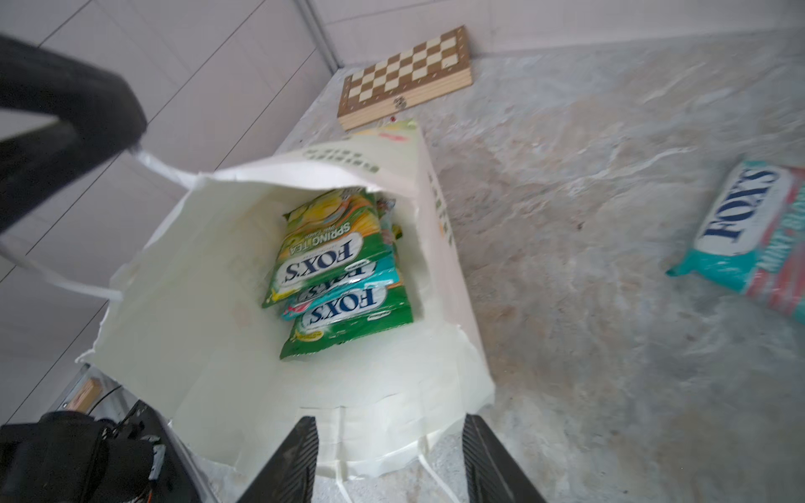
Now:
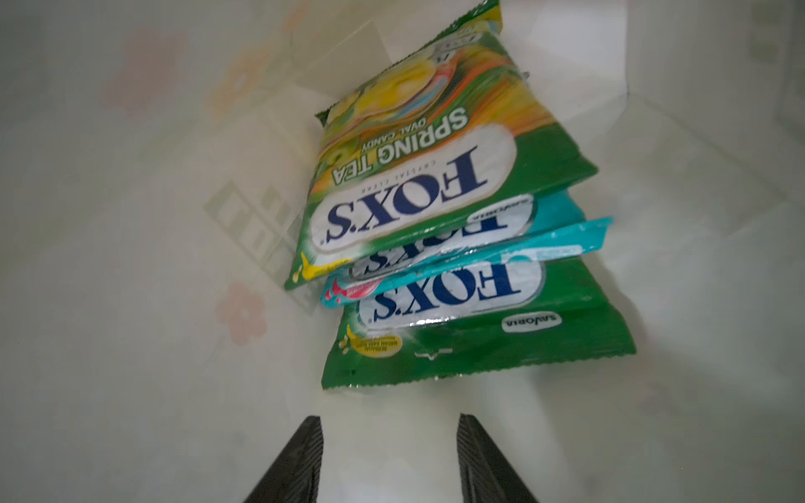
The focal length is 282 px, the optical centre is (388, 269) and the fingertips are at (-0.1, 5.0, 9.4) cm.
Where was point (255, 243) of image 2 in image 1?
[247, 284]
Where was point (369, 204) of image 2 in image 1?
[306, 264]
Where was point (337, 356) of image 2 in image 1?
[289, 344]
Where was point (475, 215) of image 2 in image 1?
[347, 268]
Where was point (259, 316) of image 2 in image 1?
[249, 321]
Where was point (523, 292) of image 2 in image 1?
[377, 303]
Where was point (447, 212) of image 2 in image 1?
[337, 267]
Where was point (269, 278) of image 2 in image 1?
[254, 302]
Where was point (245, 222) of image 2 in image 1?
[243, 274]
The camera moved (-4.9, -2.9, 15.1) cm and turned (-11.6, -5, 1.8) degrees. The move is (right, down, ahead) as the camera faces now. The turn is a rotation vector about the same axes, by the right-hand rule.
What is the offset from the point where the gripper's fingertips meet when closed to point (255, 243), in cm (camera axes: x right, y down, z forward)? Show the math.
Same point in image 1: (247, 284)
Lens distortion: small, but non-square pixels can throw off triangulation
Estimated depth ≈ 14.5 cm
Right of the camera = (x − centre x) × depth / focal length = (255 − 388) × 14.5 / 282 = -6.8 cm
Down from the camera = (y − centre y) × depth / focal length = (243 − 269) × 14.5 / 282 = -1.3 cm
From the fingertips = (right, down, depth) − fingertips = (-6.8, -1.3, 14.5) − (-0.1, 5.0, 9.4) = (-6.7, -6.3, 5.1) cm
Between the fingers? no
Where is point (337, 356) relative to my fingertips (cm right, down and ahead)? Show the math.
Same point in image 1: (289, 344)
Lens distortion: small
Without the rotation = (289, 344) rotated by (11.6, 5, -1.8) degrees = (320, 287)
Parallax in y = 287 − 356 = -69 px
Pixels from centre = 287 − 269 = 18 px
Depth = (focal length × move down − pixels from centre × move ahead) / parallax = (282 × (-2.9) − 18 × 15.1) / (-69) = (-817.8 − 271.8) / (-69) = -1089.6 / (-69) = 15.8 cm
Right of the camera ≈ -2.8 cm
Down from the camera ≈ 4.5 cm
From the fingertips = (right, down, depth) − fingertips = (-2.8, 4.5, 15.8) − (-0.1, 5.0, 9.4) = (-2.7, -0.5, 6.4) cm
Between the fingers? no
